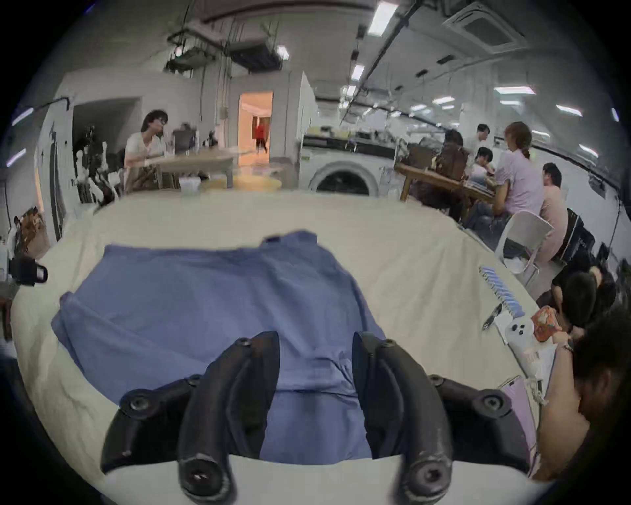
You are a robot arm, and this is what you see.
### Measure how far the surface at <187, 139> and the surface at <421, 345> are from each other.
roughly 1850 millimetres

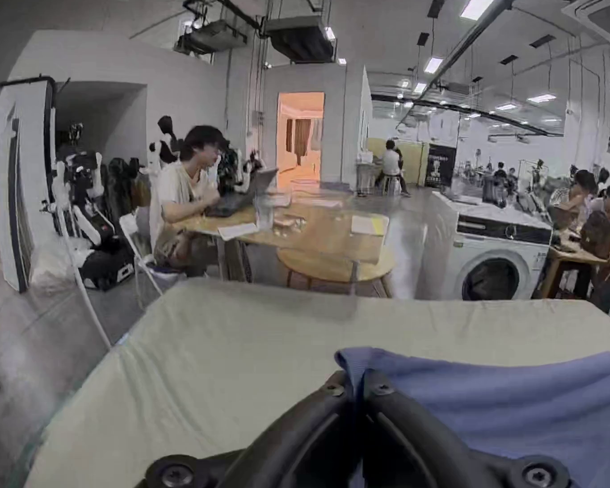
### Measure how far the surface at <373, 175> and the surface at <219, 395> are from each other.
roughly 6134 millimetres

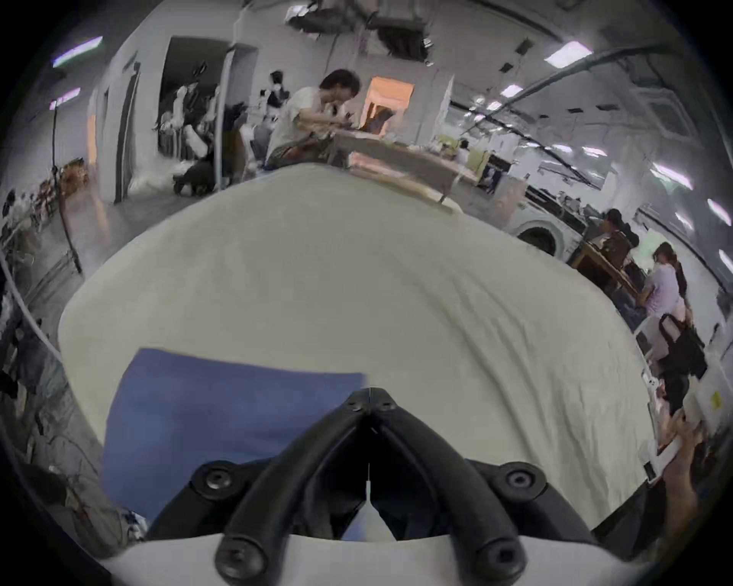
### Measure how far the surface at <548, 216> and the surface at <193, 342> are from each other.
roughly 1649 millimetres

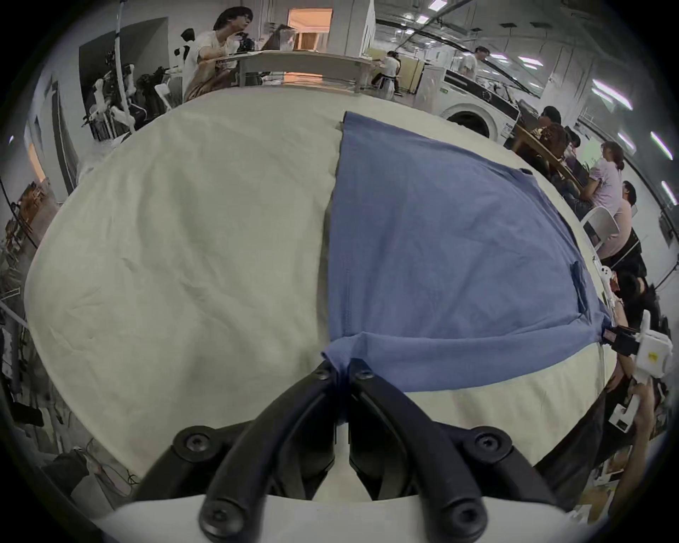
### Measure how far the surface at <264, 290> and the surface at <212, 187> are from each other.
roughly 144 millimetres

